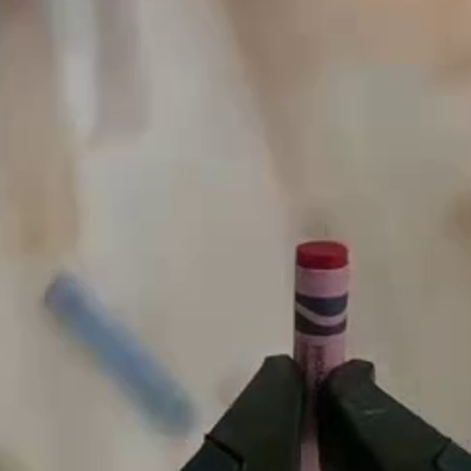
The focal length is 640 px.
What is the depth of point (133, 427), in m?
0.268
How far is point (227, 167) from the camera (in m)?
0.303
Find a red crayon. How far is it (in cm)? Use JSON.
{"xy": [323, 260], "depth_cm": 9.8}
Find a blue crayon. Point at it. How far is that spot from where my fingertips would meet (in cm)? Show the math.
Where the fingertips would meet: at (321, 394), depth ≈ 10.9 cm
Blue crayon: at (118, 350), depth ≈ 27.9 cm
Ahead = object depth - fingertip depth = 27.9 - 10.9 = 17.0 cm
Right of the fingertips ≈ -7.3 cm
Down from the fingertips ≈ 1.0 cm
Total distance = sqrt(ahead^2 + right^2 + down^2) = sqrt(17.0^2 + (-7.3)^2 + 1.0^2) = 18.5 cm
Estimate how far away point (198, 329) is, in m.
0.279
